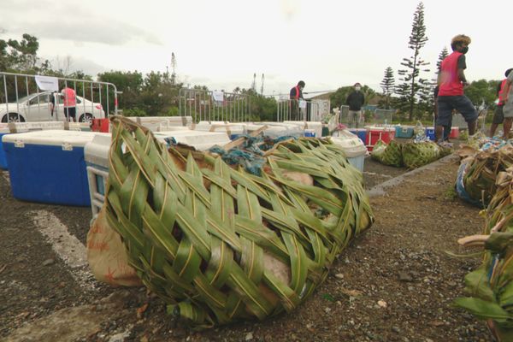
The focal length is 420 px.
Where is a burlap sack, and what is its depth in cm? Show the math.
Pixel: (109, 255)
Endpoints: (94, 220), (123, 285)
Span in the image = sqrt((123 - 94)^2 + (285 - 220)^2) = 71 px
True span: about 20.9 cm
Depth = focal length * true span / span in the image = 420 * 20.9 / 71 = 123.6 cm
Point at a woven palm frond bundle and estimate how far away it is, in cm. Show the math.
Pixel: (231, 224)
Endpoints: (108, 214), (367, 227)
Span in the image = sqrt((367 - 108)^2 + (227 - 214)^2) = 259 px
True span: about 65.3 cm
Depth = focal length * true span / span in the image = 420 * 65.3 / 259 = 105.9 cm
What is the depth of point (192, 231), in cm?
97.8
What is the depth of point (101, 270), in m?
1.22
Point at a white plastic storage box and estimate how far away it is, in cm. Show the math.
Pixel: (103, 147)
Endpoints: (87, 173), (224, 133)
Span in the image = sqrt((224 - 87)^2 + (173 - 133)^2) = 143 px
True span: about 59.0 cm
Depth = focal length * true span / span in the image = 420 * 59.0 / 143 = 173.3 cm
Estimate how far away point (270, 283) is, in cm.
102.9
